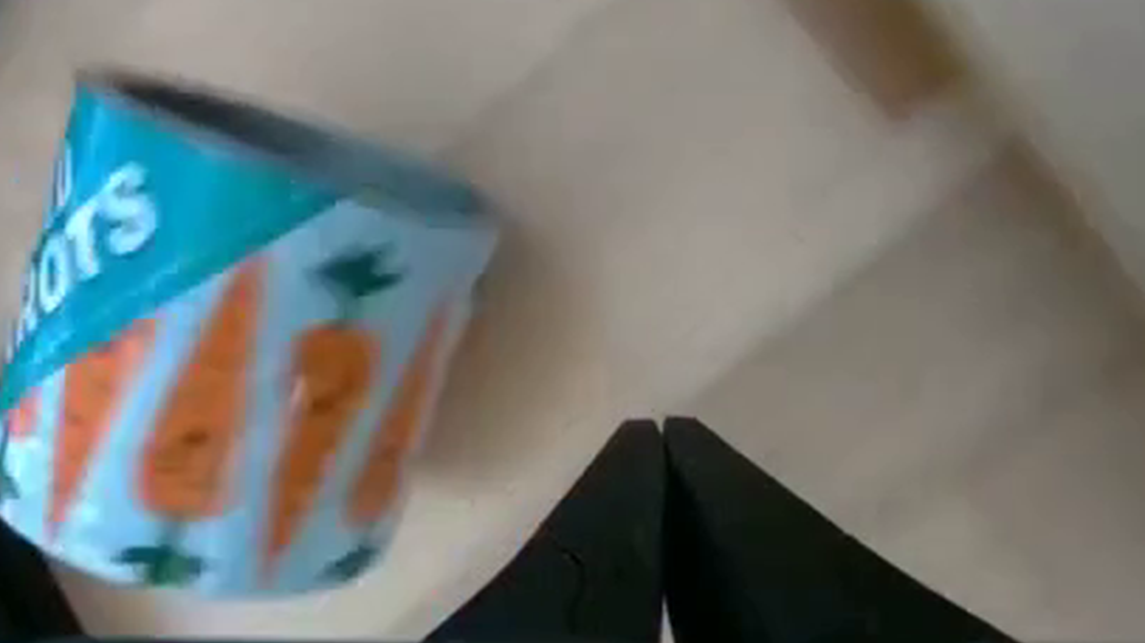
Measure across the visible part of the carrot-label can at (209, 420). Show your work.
Real size ≈ 7.8 cm
Endpoints: (159, 585), (300, 121)
Apparent size = √((300 − 159)² + (585 − 121)²) = 485 px
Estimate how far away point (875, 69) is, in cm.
14.5
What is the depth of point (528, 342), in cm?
16.5
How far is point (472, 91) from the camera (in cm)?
16.7
